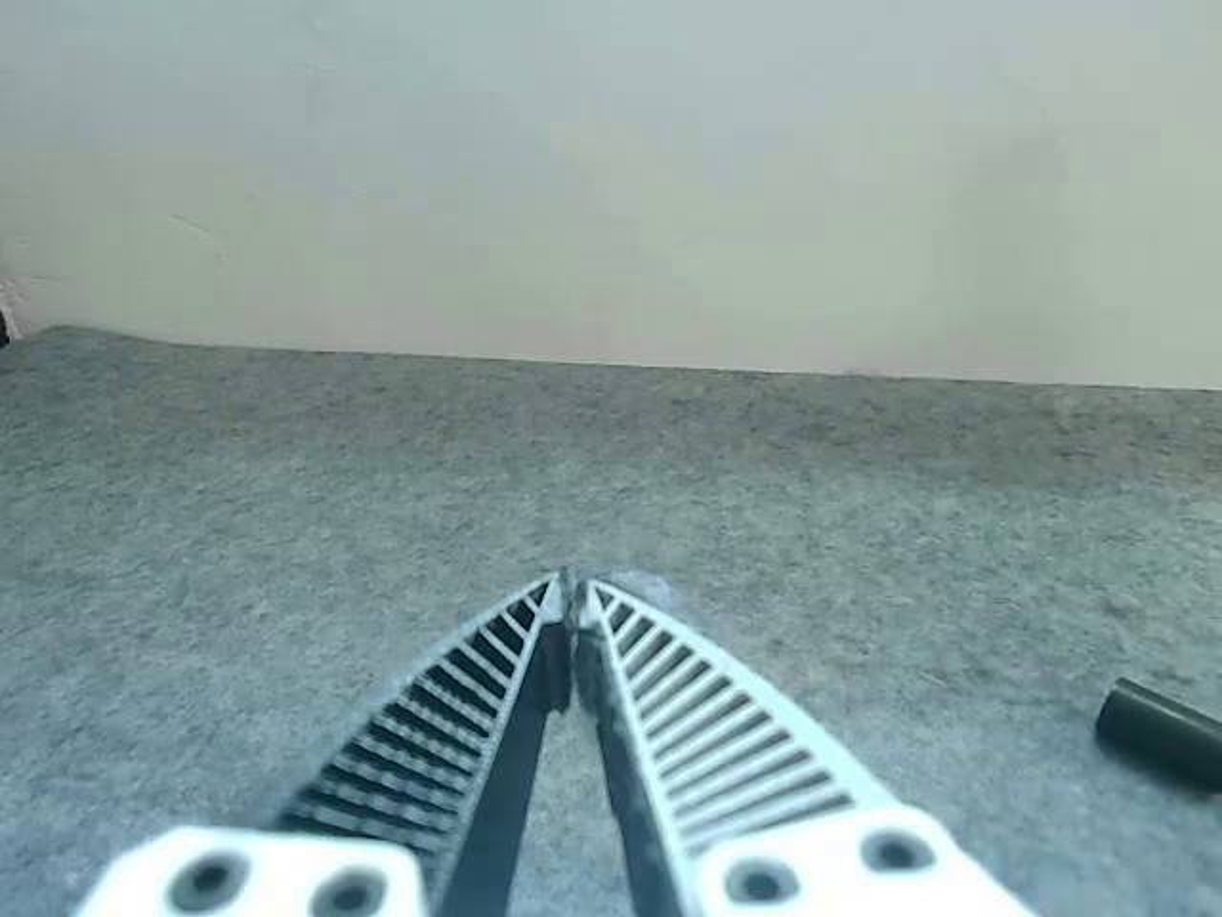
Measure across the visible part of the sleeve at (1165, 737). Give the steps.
Real size ≈ 2.1 cm
Edge pixels: (1152, 769), (1181, 704)
Size in pixels = √((1181 - 1152)² + (769 - 704)²) = 71 px
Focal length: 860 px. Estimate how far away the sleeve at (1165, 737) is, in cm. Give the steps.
Depth = focal length × real size / size in pixels = 860 × 2.1 / 71 = 25.4 cm
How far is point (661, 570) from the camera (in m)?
0.332
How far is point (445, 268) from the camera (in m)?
0.475
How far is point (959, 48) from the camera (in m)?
0.377
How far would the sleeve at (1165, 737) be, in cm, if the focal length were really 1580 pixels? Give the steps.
Depth = focal length × real size / size in pixels = 1580 × 2.1 / 71 = 46.7 cm
